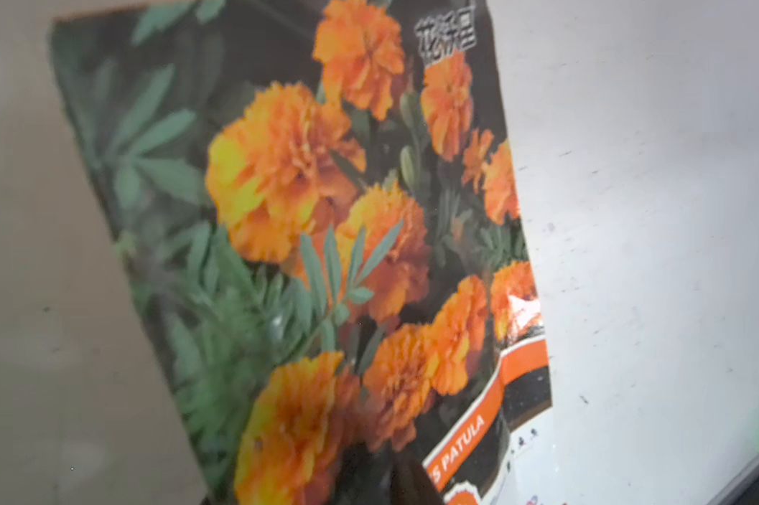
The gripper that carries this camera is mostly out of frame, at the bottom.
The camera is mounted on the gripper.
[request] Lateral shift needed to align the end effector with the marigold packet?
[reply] Left: 0.7 centimeters.
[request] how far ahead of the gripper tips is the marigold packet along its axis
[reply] 1.9 centimeters.
